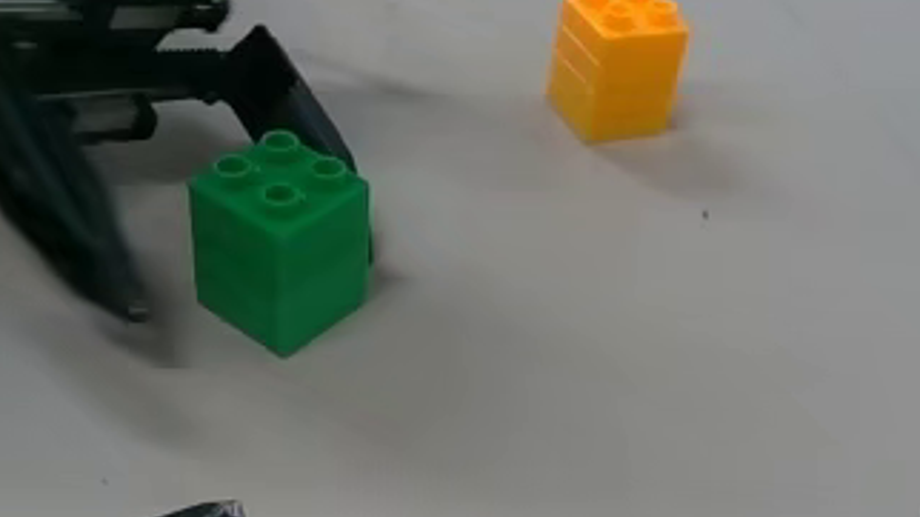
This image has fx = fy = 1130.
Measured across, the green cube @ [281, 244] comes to 0.042 meters.
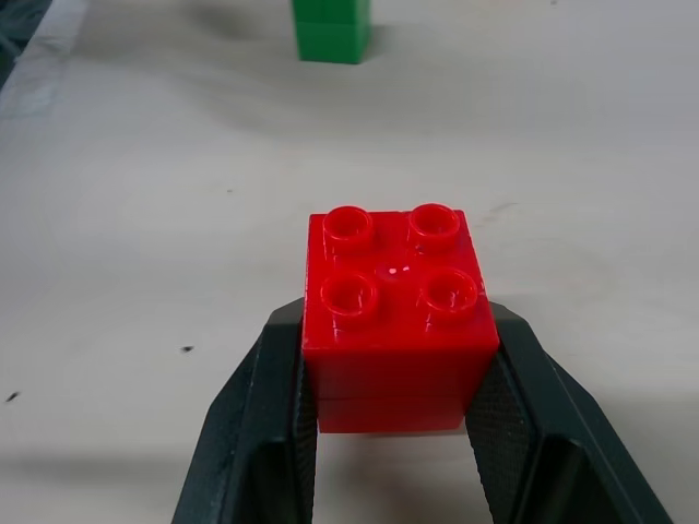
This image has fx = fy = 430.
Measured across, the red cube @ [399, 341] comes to 0.031 meters.
